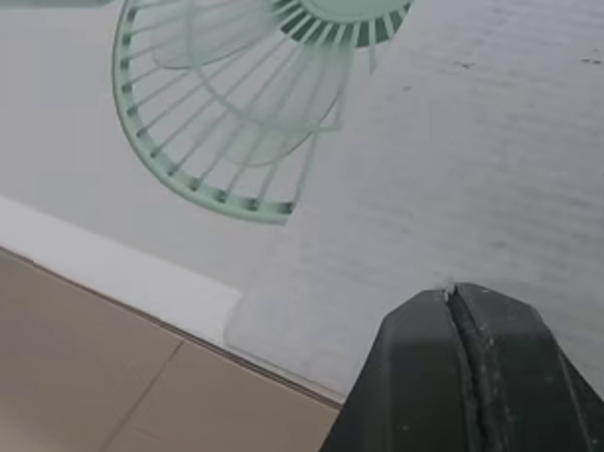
As the crow flies, the fan box at column 376, row 30 to pixel column 30, row 145 is seven centimetres.
Of pixel column 522, row 208 and pixel column 291, row 64, the camera is farther from pixel column 291, row 64.
From the lens, the fan box at column 376, row 30 is about thirteen centimetres away.
